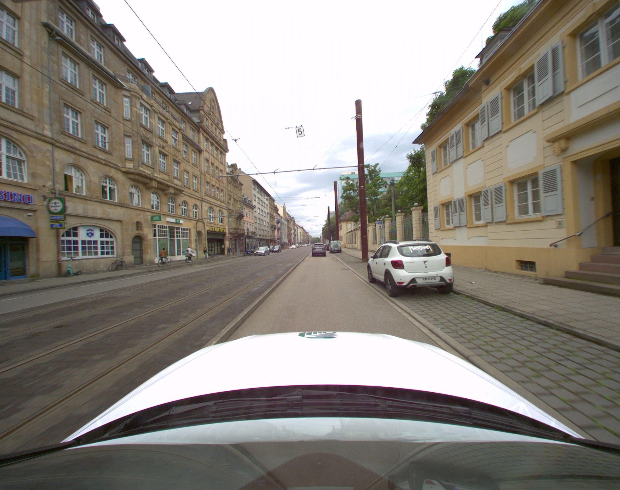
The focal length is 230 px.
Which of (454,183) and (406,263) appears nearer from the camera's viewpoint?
(406,263)

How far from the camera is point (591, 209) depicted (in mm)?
6242

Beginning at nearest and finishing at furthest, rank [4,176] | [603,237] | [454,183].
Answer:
[603,237] < [454,183] < [4,176]

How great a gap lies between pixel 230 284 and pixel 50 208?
46.8ft

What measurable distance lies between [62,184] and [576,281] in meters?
25.1

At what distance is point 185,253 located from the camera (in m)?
25.2

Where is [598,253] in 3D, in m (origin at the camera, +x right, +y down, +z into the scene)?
(7.30, 0.26, 5.95)

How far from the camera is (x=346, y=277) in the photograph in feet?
35.3

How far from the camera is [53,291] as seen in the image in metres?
10.3

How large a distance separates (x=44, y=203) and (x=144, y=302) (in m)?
14.6

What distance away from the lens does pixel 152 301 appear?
637cm

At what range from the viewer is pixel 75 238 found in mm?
16177

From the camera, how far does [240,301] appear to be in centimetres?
592

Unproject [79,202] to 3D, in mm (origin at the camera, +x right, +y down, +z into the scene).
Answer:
(-16277, -2817, 16055)

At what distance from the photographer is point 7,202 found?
12.4 m

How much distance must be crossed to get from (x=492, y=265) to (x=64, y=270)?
23.8m

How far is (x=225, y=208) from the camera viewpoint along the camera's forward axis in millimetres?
41567

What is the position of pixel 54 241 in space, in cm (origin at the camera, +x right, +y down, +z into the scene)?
(-1621, -16, 1446)

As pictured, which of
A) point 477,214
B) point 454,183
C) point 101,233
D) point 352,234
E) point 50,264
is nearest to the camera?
point 477,214

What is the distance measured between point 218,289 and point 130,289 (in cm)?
383

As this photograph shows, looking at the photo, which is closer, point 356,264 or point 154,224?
point 356,264

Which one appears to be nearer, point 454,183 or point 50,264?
point 454,183

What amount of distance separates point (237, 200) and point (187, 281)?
4039cm
